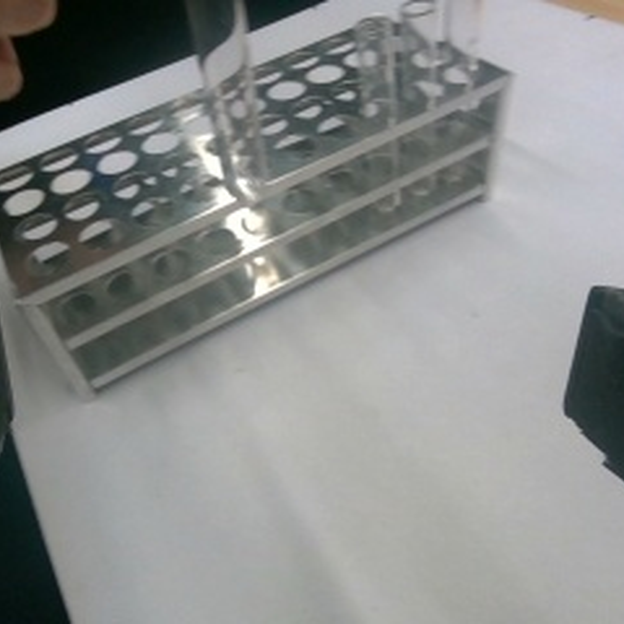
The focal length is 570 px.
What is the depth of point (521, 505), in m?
0.203
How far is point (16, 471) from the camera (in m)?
0.273
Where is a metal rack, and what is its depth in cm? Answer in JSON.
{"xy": [115, 237], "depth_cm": 23.2}
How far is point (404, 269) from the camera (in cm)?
28.8
